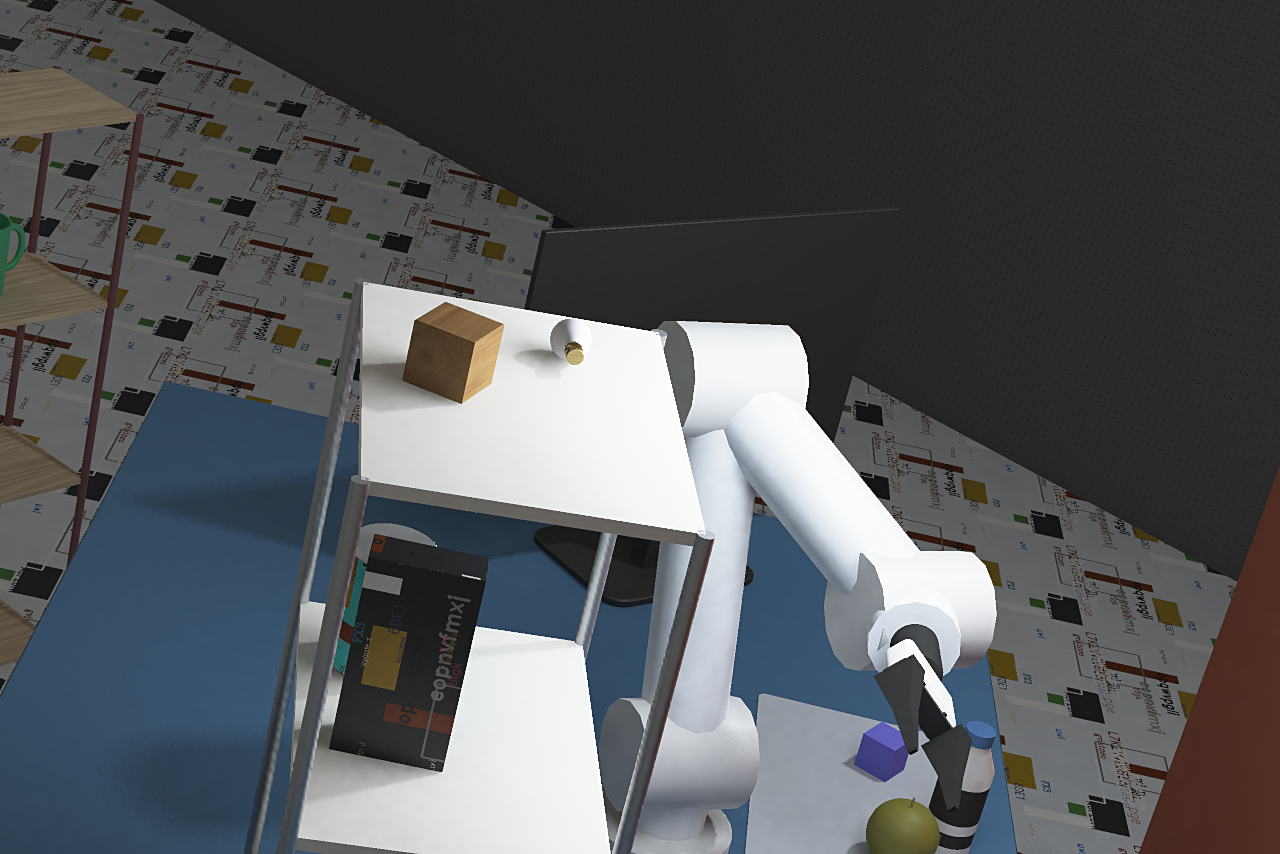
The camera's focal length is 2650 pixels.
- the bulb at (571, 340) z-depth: 2.0 meters.
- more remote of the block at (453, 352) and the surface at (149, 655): The surface at (149, 655).
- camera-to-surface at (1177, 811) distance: 3.3 meters.
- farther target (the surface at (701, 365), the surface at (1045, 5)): The surface at (1045, 5).
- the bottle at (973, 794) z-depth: 2.6 meters.
